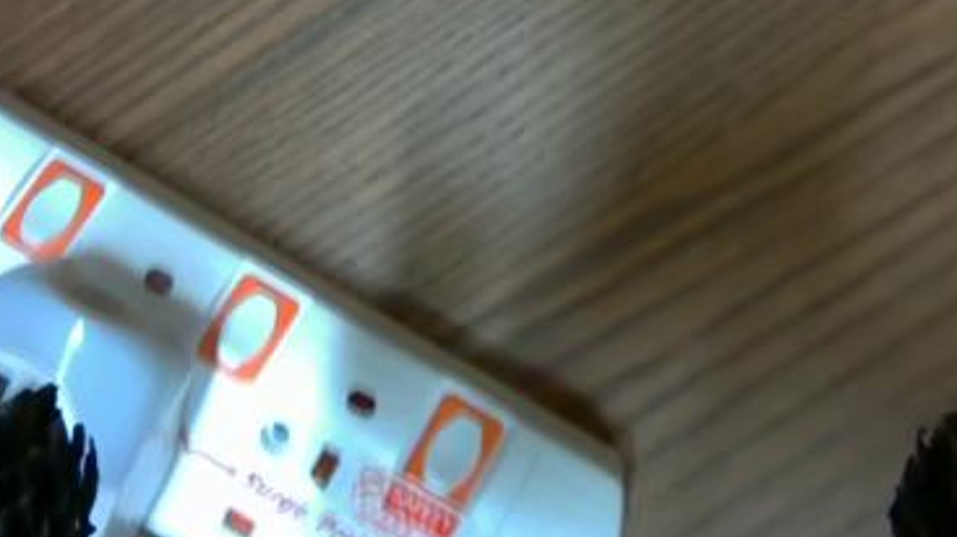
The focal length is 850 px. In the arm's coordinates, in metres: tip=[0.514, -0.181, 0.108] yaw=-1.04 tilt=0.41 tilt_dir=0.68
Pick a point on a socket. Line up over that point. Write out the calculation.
Socket: at (382, 488)
Going straight down, the gripper lands at: (547, 274)
Error right in the image ≈ -0.037 m
Error up in the image ≈ -0.045 m
Image right, in the arm's axes = (cos(yaw), sin(yaw)) = (cos(-1.04), sin(-1.04)) = (0.506, -0.862)
Image up, in the arm's axes = (-sin(yaw), cos(yaw)) = (0.862, 0.506)
Move = error right · image right + error up · image up = -0.037 · (0.506, -0.862) + (-0.045) · (0.862, 0.506) = (-0.058, 0.009) m
Goal = tip + move = (0.514, -0.181) + (-0.058, 0.009) = (0.456, -0.172) m
Distance to move = √((-0.058)² + 0.009²) = 0.059 m
Already lined up (within 0.02 m)? 0.059 ≥ 0.02, so no
